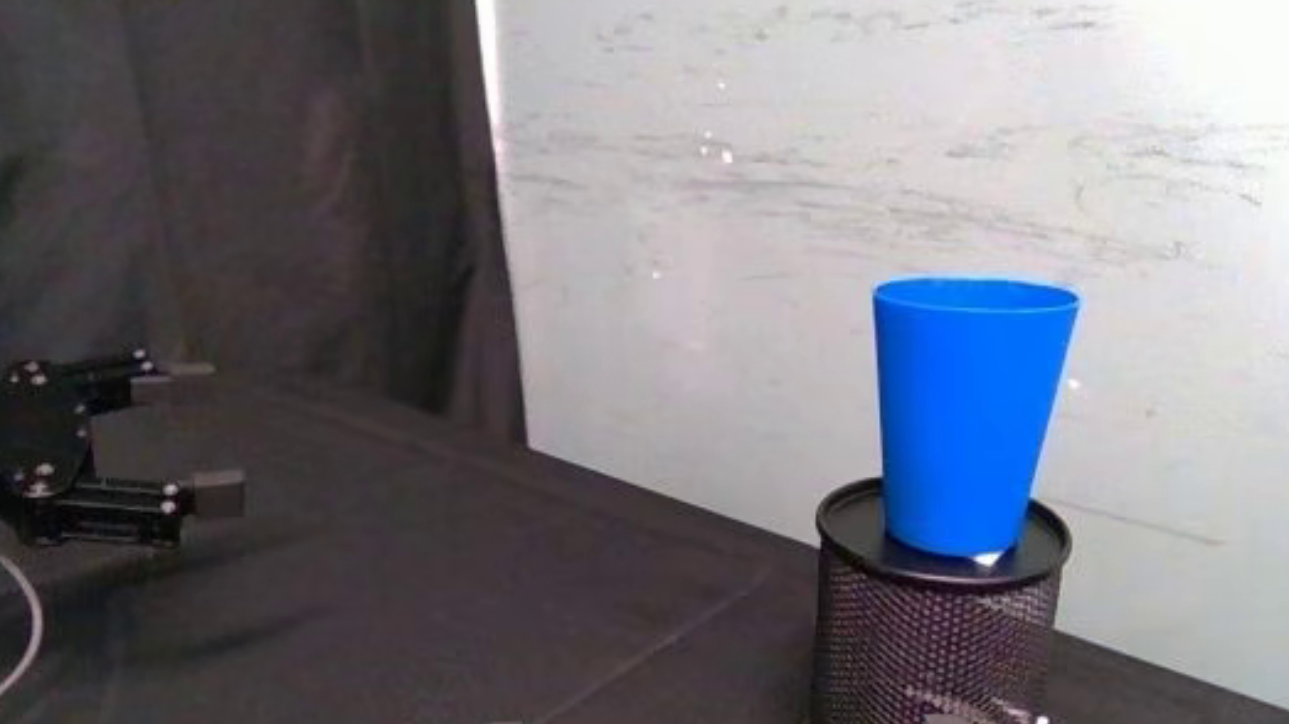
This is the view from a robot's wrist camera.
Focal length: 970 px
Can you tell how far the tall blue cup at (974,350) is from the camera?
approx. 28.5 cm
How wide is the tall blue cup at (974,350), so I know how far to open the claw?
approx. 5.1 cm
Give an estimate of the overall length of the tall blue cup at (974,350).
approx. 9.5 cm
